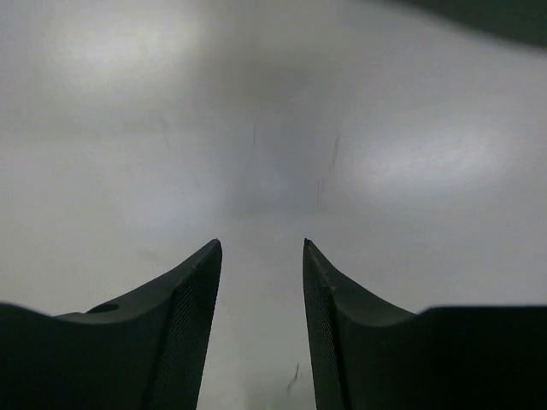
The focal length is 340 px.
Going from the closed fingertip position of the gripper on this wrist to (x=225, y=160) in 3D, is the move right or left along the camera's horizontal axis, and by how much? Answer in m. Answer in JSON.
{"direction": "left", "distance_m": 0.024}

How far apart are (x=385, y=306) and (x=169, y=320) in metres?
0.051

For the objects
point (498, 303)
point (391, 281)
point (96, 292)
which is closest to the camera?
point (96, 292)

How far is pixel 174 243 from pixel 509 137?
0.241 m

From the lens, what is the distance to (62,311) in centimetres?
25.6

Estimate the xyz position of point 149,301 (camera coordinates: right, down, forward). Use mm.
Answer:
(-30, 23, 80)

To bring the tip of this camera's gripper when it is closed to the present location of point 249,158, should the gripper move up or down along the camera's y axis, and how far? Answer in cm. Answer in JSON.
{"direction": "up", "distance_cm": 4.8}

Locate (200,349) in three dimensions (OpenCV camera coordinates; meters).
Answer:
(-0.024, 0.046, 0.108)

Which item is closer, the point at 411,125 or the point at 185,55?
the point at 185,55

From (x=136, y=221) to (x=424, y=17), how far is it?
0.212m

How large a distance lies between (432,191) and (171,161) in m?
0.181

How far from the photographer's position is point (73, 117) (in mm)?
187

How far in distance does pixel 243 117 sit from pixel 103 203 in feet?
0.348

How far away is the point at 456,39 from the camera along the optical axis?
189mm

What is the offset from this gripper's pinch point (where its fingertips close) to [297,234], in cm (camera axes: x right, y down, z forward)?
(2.3, 0.2, 9.5)

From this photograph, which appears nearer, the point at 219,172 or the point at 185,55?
the point at 185,55

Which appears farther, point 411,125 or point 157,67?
point 411,125

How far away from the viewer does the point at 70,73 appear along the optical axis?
17.5 centimetres

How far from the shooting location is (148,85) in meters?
0.183

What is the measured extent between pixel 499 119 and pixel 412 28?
89 mm

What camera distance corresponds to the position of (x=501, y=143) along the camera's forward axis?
0.227 m

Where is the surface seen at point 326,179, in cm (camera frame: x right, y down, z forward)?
(3.5, -1.9, 22.5)

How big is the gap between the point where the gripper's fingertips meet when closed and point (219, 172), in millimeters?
81

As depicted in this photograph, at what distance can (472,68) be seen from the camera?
0.652 feet

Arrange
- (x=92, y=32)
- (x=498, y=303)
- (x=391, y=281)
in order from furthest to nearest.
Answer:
(x=498, y=303), (x=391, y=281), (x=92, y=32)

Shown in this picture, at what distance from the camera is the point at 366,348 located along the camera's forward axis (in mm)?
48

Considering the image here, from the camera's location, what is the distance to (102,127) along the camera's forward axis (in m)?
0.191
